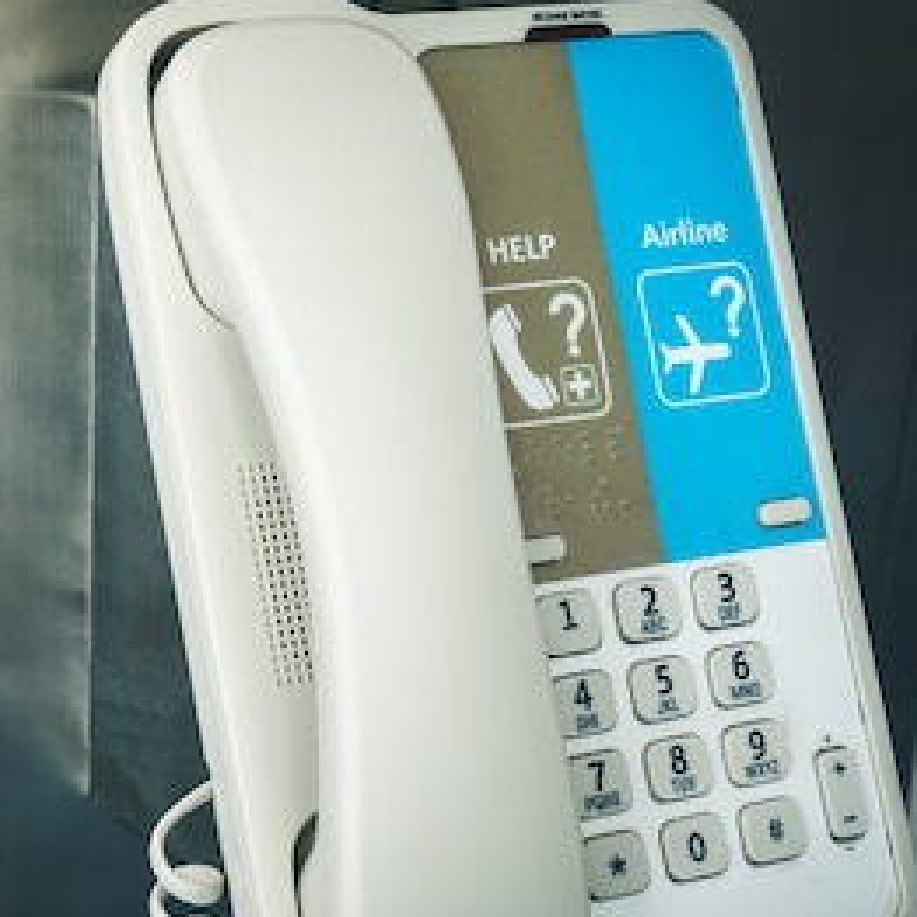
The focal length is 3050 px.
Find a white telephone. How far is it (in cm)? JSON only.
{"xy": [498, 530], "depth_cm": 56.6}
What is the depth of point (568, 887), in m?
0.568
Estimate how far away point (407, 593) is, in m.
0.557
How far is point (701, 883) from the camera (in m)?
0.597
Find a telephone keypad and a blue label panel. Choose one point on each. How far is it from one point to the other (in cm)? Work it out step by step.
Telephone keypad: pixel (691, 729), depth ~ 60.0 cm
Blue label panel: pixel (694, 292), depth ~ 61.4 cm
Gap in the image plane ~ 8.7 cm
Depth gap = 61.4 - 60.0 = 1.4 cm
Distance = sqrt(gap in the image plane**2 + depth gap**2) = sqrt(8.7**2 + 1.4**2) = 8.8 cm
